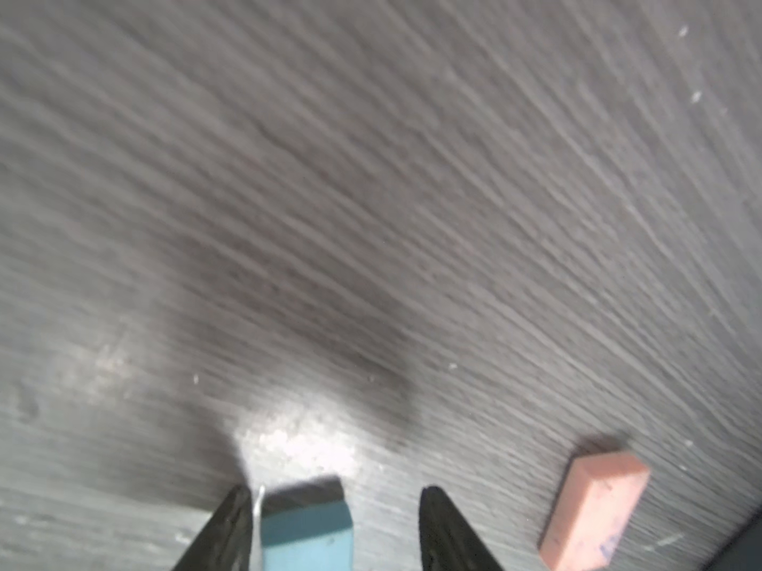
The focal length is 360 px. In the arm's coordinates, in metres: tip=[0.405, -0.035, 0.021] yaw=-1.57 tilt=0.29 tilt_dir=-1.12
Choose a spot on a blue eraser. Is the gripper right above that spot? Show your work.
Blue eraser: pixel (307, 537)
Where the gripper would land: (324, 494)
Error right in the image ≈ -0.006 m
Error up in the image ≈ -0.006 m
Image right, in the arm's axes = (cos(yaw), sin(yaw)) = (cos(-1.57), sin(-1.57)) = (0.001, -1.000)
Image up, in the arm's axes = (-sin(yaw), cos(yaw)) = (1.000, 0.001)
Move = error right * image right + error up * image up = -0.006 * (0.001, -1.000) + (-0.006) * (1.000, 0.001) = (-0.006, 0.006) m
Goal = tip + move = (0.405, -0.035) + (-0.006, 0.006) = (0.399, -0.029) m
Length of the move = sqrt((-0.006)^2 + 0.006^2) = 0.008 m
Lined up (within 0.02 m)? 0.008 < 0.02, so yes
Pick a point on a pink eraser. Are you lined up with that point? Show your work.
Pink eraser: pixel (606, 481)
Where the gripper would land: (324, 494)
Error right in the image ≈ 0.092 m
Error up in the image ≈ -0.010 m (measured parallel to the ground, though from here the point appears above the landing spot)
Image right, in the arm's axes = (cos(yaw), sin(yaw)) = (cos(-1.57), sin(-1.57)) = (0.001, -1.000)
Image up, in the arm's axes = (-sin(yaw), cos(yaw)) = (1.000, 0.001)
Move = error right * image right + error up * image up = 0.092 * (0.001, -1.000) + (-0.010) * (1.000, 0.001) = (-0.010, -0.092) m
Goal = tip + move = (0.405, -0.035) + (-0.010, -0.092) = (0.395, -0.127) m
Length of the move = sqrt((-0.010)^2 + (-0.092)^2) = 0.093 m
Lined up (within 0.02 m)? 0.093 >= 0.02, so no
